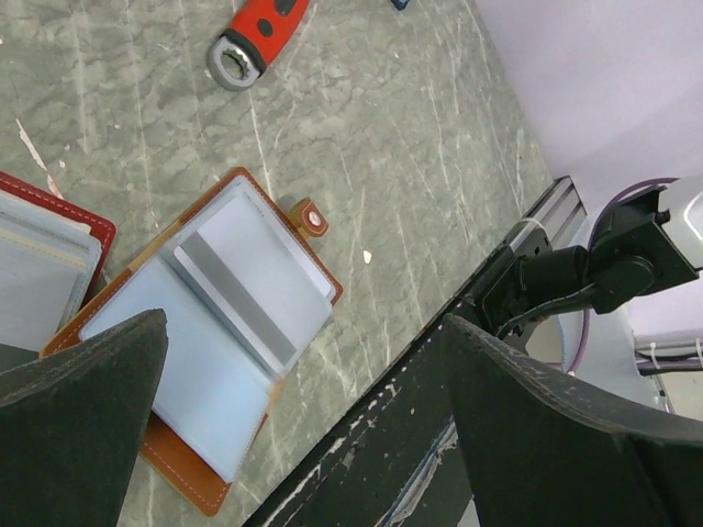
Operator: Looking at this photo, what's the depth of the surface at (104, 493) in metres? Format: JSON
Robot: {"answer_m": 0.104}
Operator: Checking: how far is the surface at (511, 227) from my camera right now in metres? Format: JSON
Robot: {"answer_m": 0.533}
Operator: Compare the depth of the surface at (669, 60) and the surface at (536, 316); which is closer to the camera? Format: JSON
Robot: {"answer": "surface at (536, 316)"}
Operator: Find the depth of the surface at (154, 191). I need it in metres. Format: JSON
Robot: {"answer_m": 0.239}
